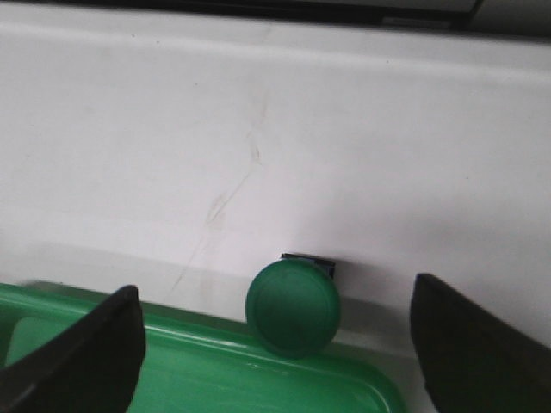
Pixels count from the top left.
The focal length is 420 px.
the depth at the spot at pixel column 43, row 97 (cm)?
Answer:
28.7 cm.
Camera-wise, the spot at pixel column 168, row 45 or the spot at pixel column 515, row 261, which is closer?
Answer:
The spot at pixel column 515, row 261.
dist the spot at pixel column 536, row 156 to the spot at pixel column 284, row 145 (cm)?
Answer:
14.1 cm.
